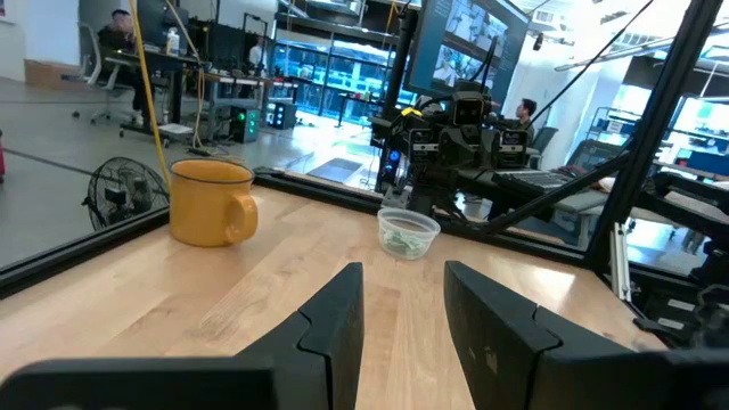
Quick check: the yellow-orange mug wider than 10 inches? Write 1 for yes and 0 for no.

0

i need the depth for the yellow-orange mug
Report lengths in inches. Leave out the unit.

18

